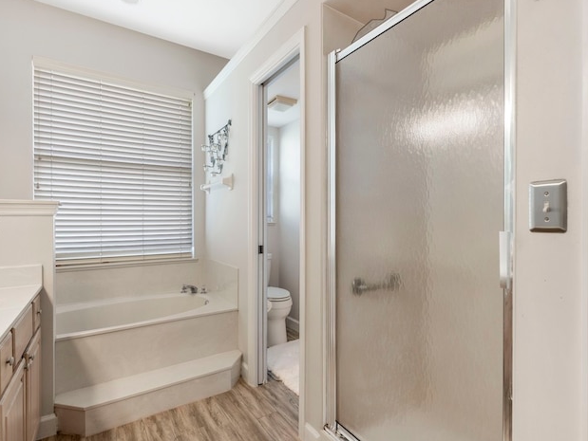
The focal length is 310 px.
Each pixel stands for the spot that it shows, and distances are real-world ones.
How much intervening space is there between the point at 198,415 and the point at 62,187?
83.6 inches

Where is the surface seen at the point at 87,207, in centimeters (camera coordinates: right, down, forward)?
(-181, -12, 273)

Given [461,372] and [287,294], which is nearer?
[461,372]

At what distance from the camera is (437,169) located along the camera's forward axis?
1.06 m

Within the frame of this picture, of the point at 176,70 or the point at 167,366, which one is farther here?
the point at 176,70

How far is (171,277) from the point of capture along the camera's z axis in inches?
121

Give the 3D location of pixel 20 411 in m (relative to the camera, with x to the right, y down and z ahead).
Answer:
(-1.14, 0.80, 1.30)

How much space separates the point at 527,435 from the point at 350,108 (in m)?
1.30

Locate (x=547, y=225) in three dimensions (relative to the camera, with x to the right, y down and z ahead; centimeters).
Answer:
(59, 1, 74)

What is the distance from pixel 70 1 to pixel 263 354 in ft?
10.1

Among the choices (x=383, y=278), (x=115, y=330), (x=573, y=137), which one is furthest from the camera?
(x=115, y=330)

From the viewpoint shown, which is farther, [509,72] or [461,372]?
[461,372]

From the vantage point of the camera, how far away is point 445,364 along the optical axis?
3.42 ft

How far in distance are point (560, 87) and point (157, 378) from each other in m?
2.47

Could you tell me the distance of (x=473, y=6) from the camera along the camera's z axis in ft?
3.08

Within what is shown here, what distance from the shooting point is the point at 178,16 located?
254 centimetres

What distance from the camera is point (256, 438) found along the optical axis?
1.76 metres

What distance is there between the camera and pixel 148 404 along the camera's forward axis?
196 cm

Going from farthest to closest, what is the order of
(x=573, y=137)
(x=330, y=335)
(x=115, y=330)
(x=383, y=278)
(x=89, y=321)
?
(x=89, y=321) > (x=115, y=330) > (x=330, y=335) > (x=383, y=278) > (x=573, y=137)

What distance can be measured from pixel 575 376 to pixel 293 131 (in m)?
3.35

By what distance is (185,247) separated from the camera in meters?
3.19

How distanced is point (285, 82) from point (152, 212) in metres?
1.76

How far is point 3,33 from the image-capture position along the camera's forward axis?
2342 millimetres
